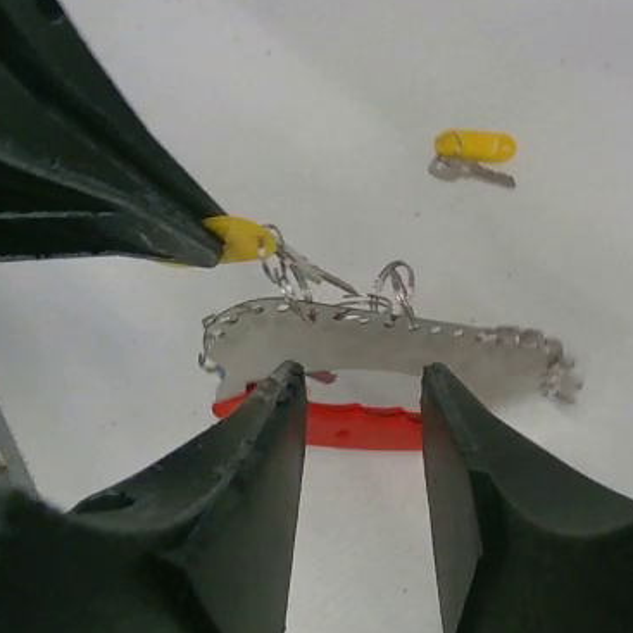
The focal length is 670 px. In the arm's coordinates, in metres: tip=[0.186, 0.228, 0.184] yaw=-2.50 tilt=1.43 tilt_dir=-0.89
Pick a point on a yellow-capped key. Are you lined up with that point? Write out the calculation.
Yellow-capped key: at (468, 145)
Where the gripper would land if lowered straight down: (452, 536)
Gap right in the image ≈ 0.023 m
Gap up in the image ≈ 0.221 m
Image right, in the arm's axes = (cos(yaw), sin(yaw)) = (cos(-2.50), sin(-2.50)) = (-0.801, -0.598)
Image up, in the arm's axes = (-sin(yaw), cos(yaw)) = (0.598, -0.801)
Move = gap right · image right + gap up · image up = 0.023 · (-0.801, -0.598) + 0.221 · (0.598, -0.801) = (0.114, -0.191) m
Goal = tip + move = (0.186, 0.228) + (0.114, -0.191) = (0.300, 0.037) m
Distance to move = √(0.114² + (-0.191)²) = 0.222 m
Lined up (within 0.02 m)? 0.222 ≥ 0.02, so no
